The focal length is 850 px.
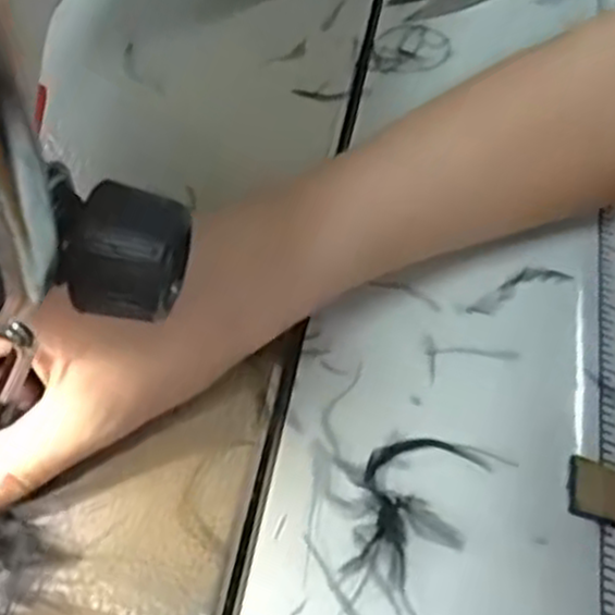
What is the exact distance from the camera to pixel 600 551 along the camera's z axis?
0.248 m

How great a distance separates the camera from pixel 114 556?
230 millimetres

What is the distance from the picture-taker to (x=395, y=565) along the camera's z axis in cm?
23.6

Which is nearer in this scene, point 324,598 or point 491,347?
point 324,598

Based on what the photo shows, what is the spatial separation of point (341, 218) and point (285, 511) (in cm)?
8.9

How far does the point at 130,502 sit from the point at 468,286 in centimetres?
13.0

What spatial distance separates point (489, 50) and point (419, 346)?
14.5 centimetres

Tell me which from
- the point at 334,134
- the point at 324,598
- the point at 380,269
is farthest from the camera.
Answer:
the point at 334,134

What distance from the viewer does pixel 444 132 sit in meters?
0.273

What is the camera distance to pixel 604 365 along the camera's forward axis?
0.282 meters

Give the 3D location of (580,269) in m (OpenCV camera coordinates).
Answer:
(0.091, -0.014, 0.297)

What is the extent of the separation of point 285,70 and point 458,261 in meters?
0.109

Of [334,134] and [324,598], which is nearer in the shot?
[324,598]

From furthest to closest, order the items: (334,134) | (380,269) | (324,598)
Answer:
(334,134), (380,269), (324,598)

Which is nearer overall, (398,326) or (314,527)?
(314,527)

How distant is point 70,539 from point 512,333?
14.9 cm

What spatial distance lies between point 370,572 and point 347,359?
0.064m

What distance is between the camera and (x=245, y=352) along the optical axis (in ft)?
0.799

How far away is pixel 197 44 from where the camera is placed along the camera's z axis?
33.8 cm

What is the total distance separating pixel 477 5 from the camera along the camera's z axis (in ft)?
1.195

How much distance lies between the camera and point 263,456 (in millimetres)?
251

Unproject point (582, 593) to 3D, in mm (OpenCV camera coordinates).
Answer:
(72, 76, 239)

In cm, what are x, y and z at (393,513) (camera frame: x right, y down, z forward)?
(2.3, 5.7, 24.2)
